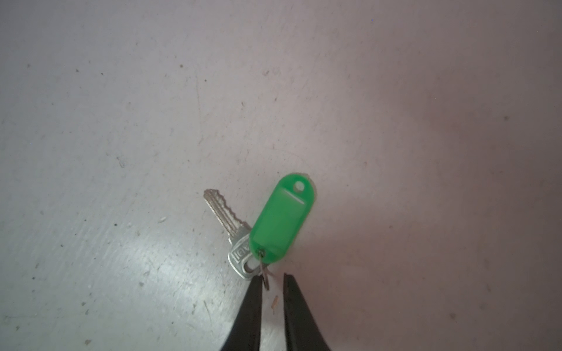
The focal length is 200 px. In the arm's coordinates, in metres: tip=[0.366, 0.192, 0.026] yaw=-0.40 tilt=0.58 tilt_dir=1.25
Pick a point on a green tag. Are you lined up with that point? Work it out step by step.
Green tag: at (281, 222)
Going straight down, the gripper lands at: (274, 273)
Error right in the image: about 0.004 m
Error up in the image: about 0.028 m
Image right, in the arm's axes = (cos(yaw), sin(yaw)) = (cos(-0.40), sin(-0.40)) = (0.921, -0.389)
Image up, in the arm's axes = (-sin(yaw), cos(yaw)) = (0.389, 0.921)
Move = error right * image right + error up * image up = 0.004 * (0.921, -0.389) + 0.028 * (0.389, 0.921) = (0.015, 0.024) m
New position = tip + move = (0.366, 0.192) + (0.015, 0.024) = (0.381, 0.216) m
Length of the move = sqrt(0.015^2 + 0.024^2) = 0.028 m
Lined up (within 0.02 m)? 0.028 >= 0.02, so no
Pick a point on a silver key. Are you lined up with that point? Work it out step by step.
Silver key: at (226, 215)
Going straight down, the gripper lands at: (274, 273)
Error right in the image: about -0.029 m
Error up in the image: about 0.031 m
Image right, in the arm's axes = (cos(yaw), sin(yaw)) = (cos(-0.40), sin(-0.40)) = (0.921, -0.389)
Image up, in the arm's axes = (-sin(yaw), cos(yaw)) = (0.389, 0.921)
Move = error right * image right + error up * image up = -0.029 * (0.921, -0.389) + 0.031 * (0.389, 0.921) = (-0.015, 0.040) m
New position = tip + move = (0.366, 0.192) + (-0.015, 0.040) = (0.351, 0.232) m
Length of the move = sqrt((-0.015)^2 + 0.040^2) = 0.043 m
Lined up (within 0.02 m)? 0.043 >= 0.02, so no
